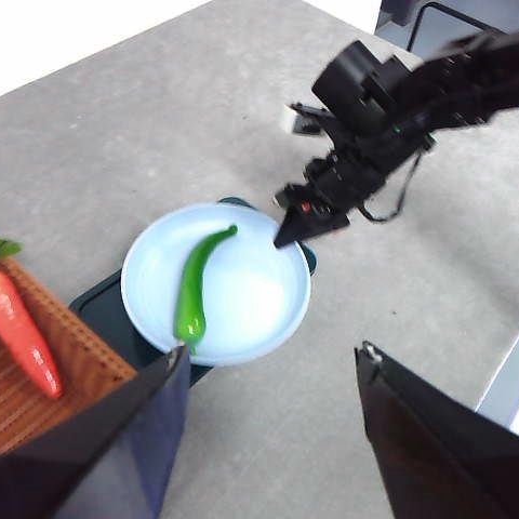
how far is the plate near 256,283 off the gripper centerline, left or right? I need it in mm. left 20 millimetres
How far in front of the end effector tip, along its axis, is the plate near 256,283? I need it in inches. 15.1 inches
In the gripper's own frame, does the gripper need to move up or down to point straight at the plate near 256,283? down
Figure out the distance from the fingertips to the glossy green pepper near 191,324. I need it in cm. 35.8 centimetres
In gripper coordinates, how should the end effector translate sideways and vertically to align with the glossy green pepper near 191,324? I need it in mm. left 81 millimetres; down 156 millimetres
